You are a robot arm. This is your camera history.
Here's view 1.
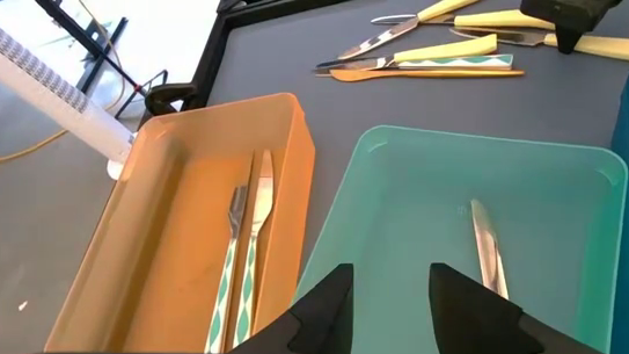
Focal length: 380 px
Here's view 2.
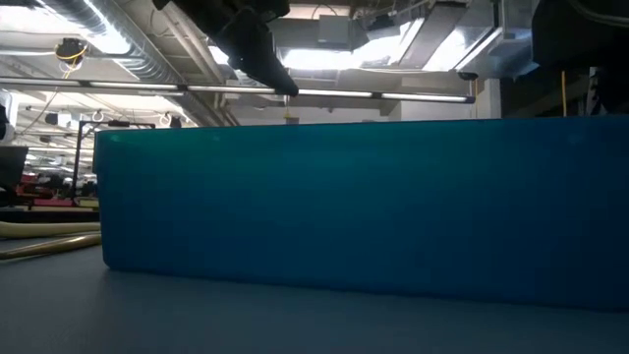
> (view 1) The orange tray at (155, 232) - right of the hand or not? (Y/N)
N.
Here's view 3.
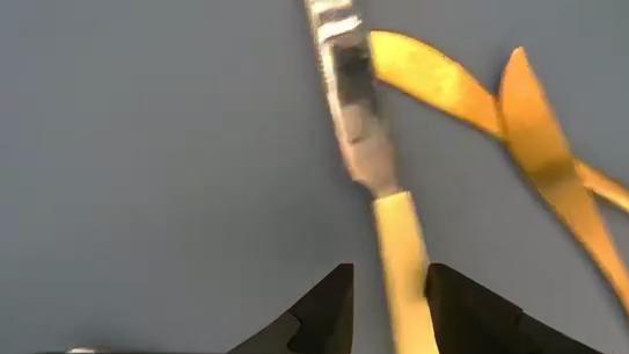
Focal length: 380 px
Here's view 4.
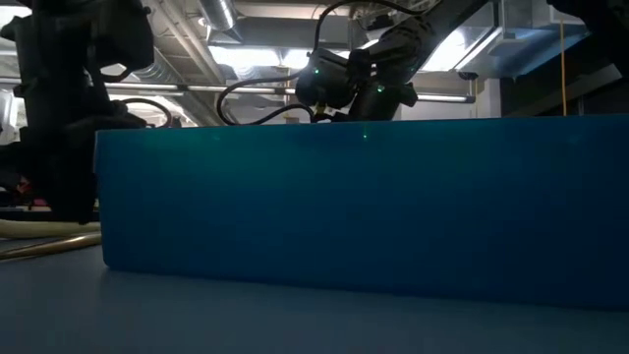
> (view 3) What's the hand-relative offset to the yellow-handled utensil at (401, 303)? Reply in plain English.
The gripper-frame move from the fingertips to the yellow-handled utensil at (401, 303) is 0.004 metres to the right, 0.012 metres down and 0.005 metres forward.
